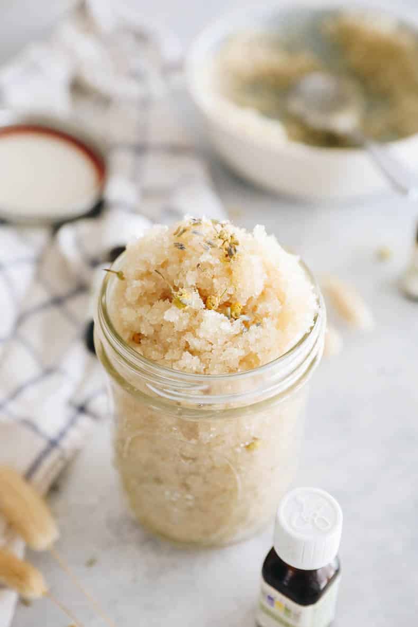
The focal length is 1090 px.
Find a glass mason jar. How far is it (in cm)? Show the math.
Position in the image: (205, 436)
Edge pixels: (97, 353), (290, 481)
Apparent span = √((290 - 97)² + (481 - 353)²) = 232 px
Actual span ≈ 8.1 cm
Depth = focal length × actual span / apparent span = 1090 × 8.1 / 232 = 38.1 cm
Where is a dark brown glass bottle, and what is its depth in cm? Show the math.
Position in the image: (299, 579)
Edge pixels: (262, 573), (330, 584)
Apparent span = √((330 - 262)² + (584 - 573)²) = 69 px
Actual span ≈ 2.4 cm
Depth = focal length × actual span / apparent span = 1090 × 2.4 / 69 = 37.9 cm
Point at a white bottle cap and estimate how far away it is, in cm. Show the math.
Position in the image: (308, 528)
Edge pixels: (304, 569), (311, 488)
Apparent span = √((311 - 304)² + (569 - 488)²) = 81 px
Actual span ≈ 2.8 cm
Depth = focal length × actual span / apparent span = 1090 × 2.8 / 81 = 37.7 cm
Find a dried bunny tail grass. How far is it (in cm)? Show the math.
Position in the image: (347, 302)
Edge pixels: (325, 278), (371, 328)
Apparent span = √((371 - 325)² + (328 - 278)²) = 68 px
Actual span ≈ 3.3 cm
Depth = focal length × actual span / apparent span = 1090 × 3.3 / 68 = 52.9 cm
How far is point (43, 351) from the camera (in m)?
0.50
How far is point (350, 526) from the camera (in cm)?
43.8
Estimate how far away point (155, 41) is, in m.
0.66
